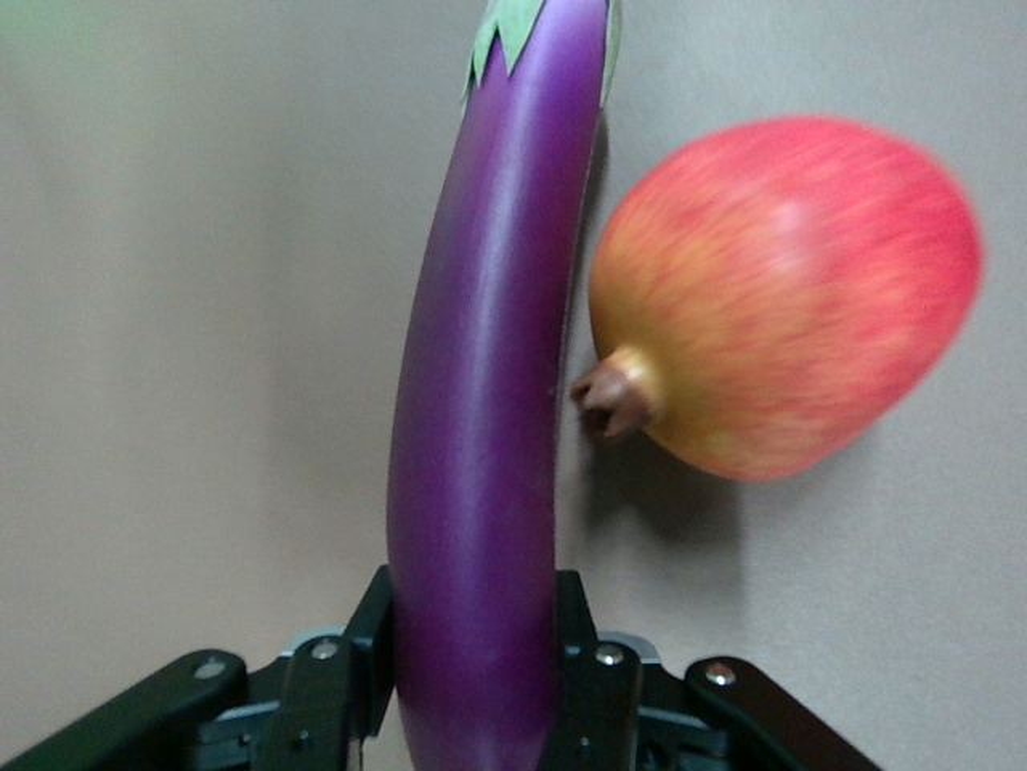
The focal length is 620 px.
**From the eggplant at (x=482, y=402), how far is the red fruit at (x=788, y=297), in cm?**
~5.6 centimeters

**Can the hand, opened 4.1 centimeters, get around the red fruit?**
No

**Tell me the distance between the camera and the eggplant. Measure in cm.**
~11.6 centimeters

